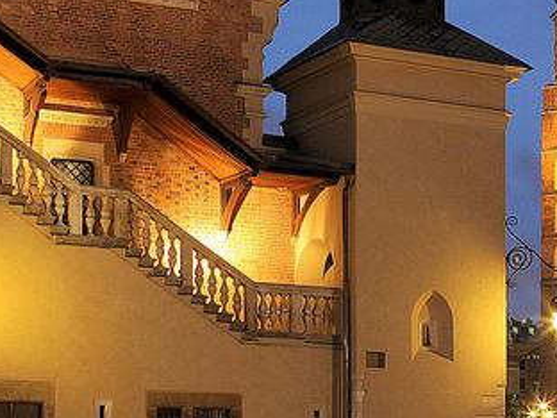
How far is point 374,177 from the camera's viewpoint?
28.6 metres

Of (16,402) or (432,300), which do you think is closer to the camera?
(16,402)

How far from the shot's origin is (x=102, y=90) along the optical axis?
2695cm

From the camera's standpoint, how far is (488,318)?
29600 mm

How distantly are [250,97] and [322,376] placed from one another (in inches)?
197

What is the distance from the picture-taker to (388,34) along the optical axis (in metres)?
29.7

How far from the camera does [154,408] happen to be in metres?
25.5

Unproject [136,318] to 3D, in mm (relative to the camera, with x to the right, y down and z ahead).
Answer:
(-1974, 1528, 25273)

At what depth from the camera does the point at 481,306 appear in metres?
29.6

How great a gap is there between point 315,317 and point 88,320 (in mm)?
4289

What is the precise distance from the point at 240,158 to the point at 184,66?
2504mm

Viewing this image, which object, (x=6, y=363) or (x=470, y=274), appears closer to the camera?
(x=6, y=363)

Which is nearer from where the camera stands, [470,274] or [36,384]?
[36,384]

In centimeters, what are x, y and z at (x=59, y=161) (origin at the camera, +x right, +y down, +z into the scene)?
(-334, -73, 2770)

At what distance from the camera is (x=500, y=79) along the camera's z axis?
30.0m

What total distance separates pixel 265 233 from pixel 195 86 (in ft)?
8.77

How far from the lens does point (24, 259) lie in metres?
24.2

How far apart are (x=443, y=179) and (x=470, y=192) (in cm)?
60

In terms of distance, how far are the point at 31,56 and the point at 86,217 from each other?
8.19 feet

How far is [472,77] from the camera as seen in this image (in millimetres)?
29736

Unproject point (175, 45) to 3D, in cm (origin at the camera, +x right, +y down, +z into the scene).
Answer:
(-165, -263, 2899)
